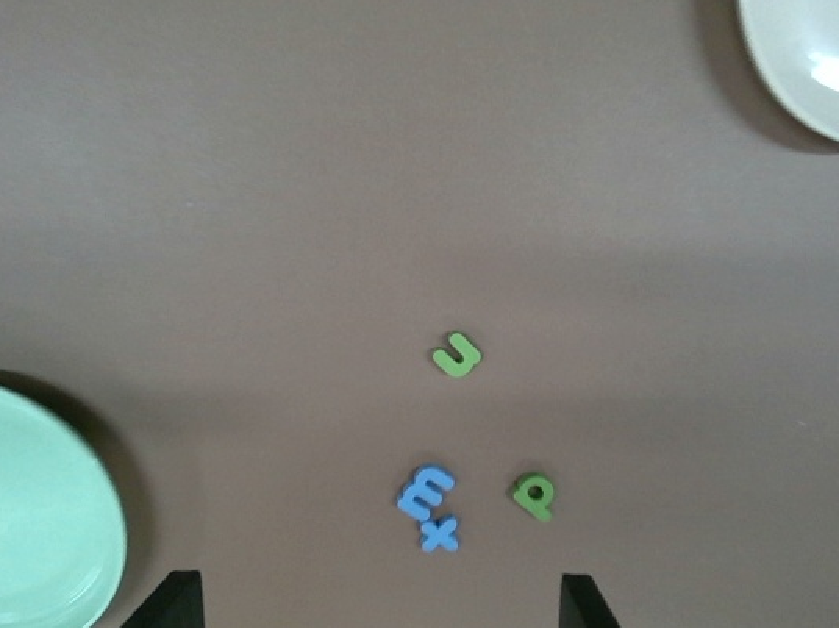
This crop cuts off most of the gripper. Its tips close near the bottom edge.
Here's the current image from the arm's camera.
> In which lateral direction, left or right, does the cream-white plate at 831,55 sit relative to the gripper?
right
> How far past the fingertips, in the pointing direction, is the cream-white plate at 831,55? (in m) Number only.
0.190
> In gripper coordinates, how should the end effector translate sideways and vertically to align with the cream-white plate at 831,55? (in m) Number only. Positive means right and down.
(0.239, -0.226)
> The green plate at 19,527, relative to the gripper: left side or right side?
left
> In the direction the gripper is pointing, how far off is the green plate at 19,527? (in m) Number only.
0.221
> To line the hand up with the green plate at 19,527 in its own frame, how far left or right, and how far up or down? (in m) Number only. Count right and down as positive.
(-0.249, 0.054)
